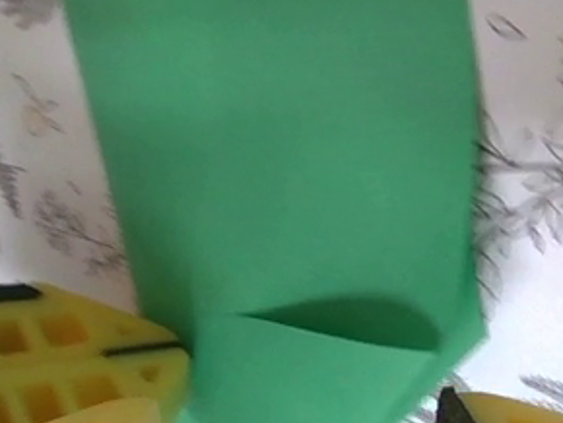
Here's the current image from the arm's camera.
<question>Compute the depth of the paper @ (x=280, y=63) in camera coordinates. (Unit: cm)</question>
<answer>Looks like 14.6 centimetres.</answer>
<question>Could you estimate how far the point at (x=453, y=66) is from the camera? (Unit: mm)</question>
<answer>Somewhere near 124 millimetres.</answer>
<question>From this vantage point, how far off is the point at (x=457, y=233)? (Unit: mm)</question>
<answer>Looks like 133 millimetres.</answer>
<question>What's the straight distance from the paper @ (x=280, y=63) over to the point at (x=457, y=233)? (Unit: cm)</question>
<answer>approx 4.7 centimetres</answer>
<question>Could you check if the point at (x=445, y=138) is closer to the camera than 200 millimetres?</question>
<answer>yep</answer>
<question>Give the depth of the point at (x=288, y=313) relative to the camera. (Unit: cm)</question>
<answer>16.2 centimetres, roughly.</answer>
